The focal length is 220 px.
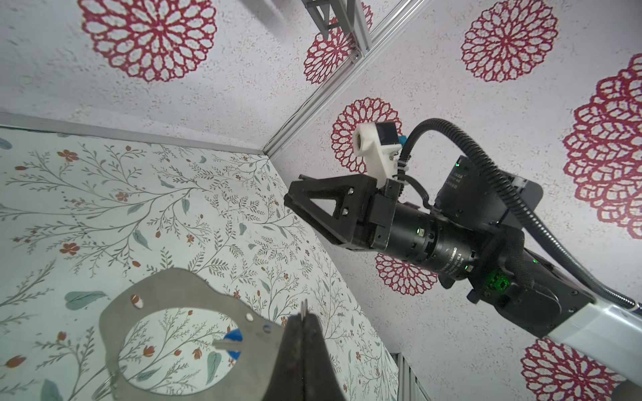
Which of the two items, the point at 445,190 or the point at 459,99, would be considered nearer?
the point at 445,190

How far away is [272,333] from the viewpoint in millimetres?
381

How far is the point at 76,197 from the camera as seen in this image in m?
0.28

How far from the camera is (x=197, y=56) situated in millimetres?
388

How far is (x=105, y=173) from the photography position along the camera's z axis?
1.045 feet

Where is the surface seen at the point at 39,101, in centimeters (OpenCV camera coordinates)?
(-35.3, -12.3, 30.2)

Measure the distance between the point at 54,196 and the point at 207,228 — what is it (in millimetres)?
191

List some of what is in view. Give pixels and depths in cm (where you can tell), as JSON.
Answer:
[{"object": "blue tag", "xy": [235, 333], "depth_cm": 33.2}, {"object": "keyring", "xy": [250, 365]}]

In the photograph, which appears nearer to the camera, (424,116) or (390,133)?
(390,133)

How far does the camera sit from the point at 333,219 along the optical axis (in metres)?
0.23

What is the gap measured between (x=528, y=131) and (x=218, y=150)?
0.73 metres

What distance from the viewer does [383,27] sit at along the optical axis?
60.3 centimetres

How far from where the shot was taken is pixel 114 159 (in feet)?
1.12

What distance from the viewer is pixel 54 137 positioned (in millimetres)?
293

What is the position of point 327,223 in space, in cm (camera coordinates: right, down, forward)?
(2.6, 2.3, 22.9)

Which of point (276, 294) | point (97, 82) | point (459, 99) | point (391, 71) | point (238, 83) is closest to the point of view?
point (97, 82)

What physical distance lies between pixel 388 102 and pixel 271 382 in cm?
70.2

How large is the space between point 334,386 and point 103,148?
42.8 cm
